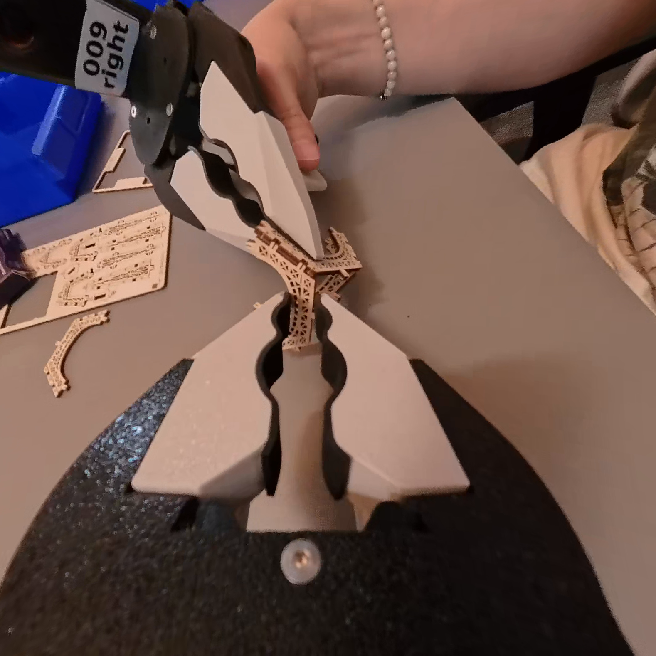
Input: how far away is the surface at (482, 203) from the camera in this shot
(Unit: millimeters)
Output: 220 millimeters
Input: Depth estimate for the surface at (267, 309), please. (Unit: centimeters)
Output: 11.8 centimeters
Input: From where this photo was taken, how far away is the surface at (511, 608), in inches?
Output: 1.9 inches
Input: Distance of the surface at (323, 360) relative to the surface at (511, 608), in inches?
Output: 2.9 inches
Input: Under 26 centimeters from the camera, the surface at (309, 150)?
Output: yes
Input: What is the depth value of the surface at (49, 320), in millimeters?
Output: 252 millimeters
